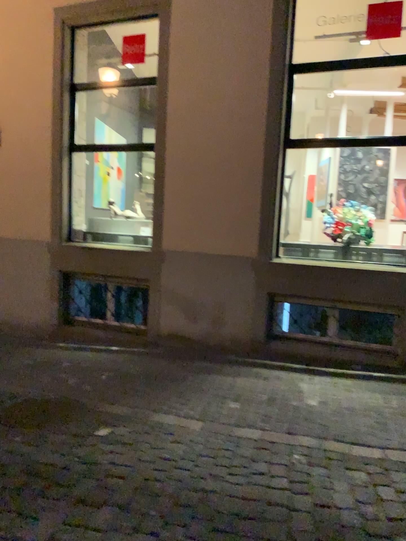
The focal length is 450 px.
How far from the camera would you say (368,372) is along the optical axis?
470 centimetres

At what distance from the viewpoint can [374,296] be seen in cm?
491

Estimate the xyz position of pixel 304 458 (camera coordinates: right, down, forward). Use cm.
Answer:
(68, 129, 298)

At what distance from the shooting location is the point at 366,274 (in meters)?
4.88

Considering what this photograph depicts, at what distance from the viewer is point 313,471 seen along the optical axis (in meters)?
2.81

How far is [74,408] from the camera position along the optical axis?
3.93 metres

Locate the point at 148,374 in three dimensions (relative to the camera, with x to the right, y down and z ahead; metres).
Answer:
(-0.58, 1.18, 4.84)

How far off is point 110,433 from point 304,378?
2.09 metres

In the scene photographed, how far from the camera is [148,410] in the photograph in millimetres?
3828

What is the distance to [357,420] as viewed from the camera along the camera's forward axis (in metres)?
3.57

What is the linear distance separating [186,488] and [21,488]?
0.96 metres

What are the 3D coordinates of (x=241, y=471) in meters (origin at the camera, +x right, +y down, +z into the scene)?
(0.24, 1.29, 2.80)

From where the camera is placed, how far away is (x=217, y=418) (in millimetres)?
3629

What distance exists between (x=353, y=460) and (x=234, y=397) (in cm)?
132

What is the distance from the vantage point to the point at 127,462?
2893 mm
